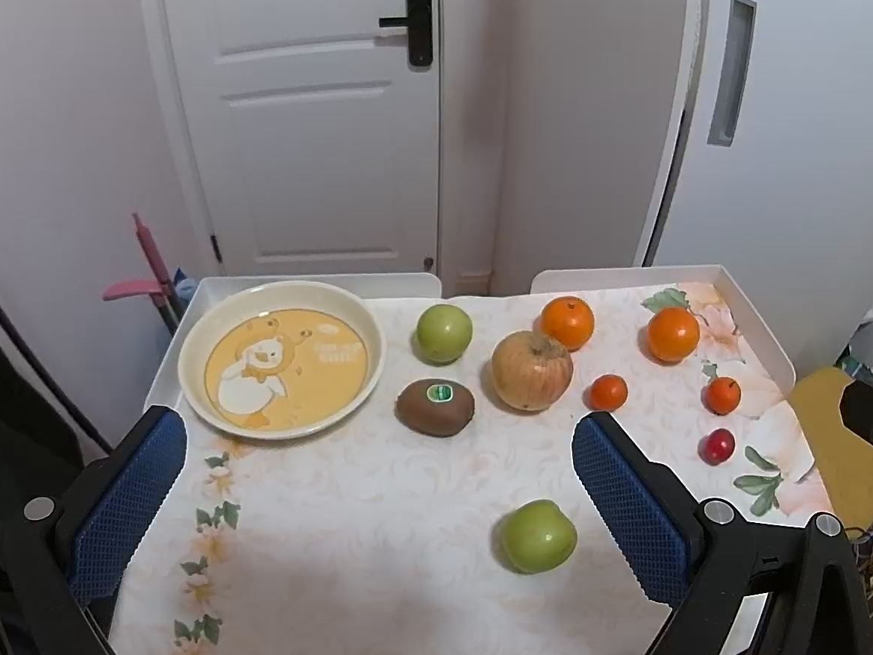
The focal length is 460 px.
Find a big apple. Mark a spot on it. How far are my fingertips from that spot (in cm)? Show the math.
Where the fingertips would meet: pixel (381, 401), depth ≈ 13.1 cm
Big apple: pixel (532, 369), depth ≈ 35.3 cm
Ahead = object depth - fingertip depth = 35.3 - 13.1 = 22.2 cm
Right of the fingertips ≈ 12.1 cm
Down from the fingertips ≈ 3.6 cm
Total distance = sqrt(ahead^2 + right^2 + down^2) = sqrt(22.2^2 + 12.1^2 + 3.6^2) = 25.5 cm
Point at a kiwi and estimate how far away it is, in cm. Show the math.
Position in the image: (435, 406)
Opposite edges: (397, 398), (472, 416)
Span in pixels = sqrt((472 - 397)^2 + (416 - 398)^2) = 77 px
Physical span ≈ 6.5 cm
Depth = focal length * physical span / span in pixels = 460 * 6.5 / 77 = 38.8 cm
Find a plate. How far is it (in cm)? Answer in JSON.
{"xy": [282, 358], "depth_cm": 44.3}
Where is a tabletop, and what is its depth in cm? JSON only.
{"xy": [385, 608], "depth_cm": 25.7}
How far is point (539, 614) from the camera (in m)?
0.24
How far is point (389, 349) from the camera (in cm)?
45.5
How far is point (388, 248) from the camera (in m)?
1.52
